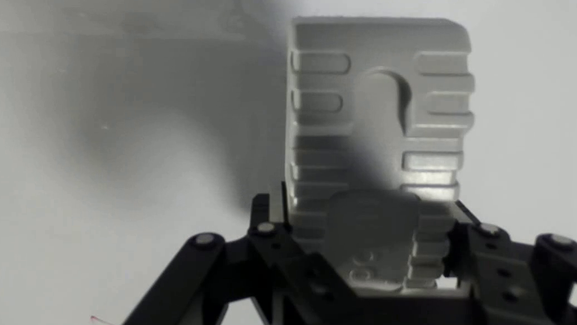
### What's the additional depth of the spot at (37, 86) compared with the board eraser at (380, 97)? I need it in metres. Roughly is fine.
about 0.16 metres

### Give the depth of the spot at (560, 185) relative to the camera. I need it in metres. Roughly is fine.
about 0.26 metres

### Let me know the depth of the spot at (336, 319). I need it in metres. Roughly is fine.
about 0.08 metres

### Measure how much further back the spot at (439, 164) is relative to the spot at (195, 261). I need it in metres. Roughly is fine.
about 0.02 metres

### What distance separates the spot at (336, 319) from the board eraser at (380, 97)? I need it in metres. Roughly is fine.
about 0.07 metres

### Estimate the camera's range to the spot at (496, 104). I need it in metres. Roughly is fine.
about 0.26 metres

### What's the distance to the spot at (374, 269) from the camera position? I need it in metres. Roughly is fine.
about 0.14 metres

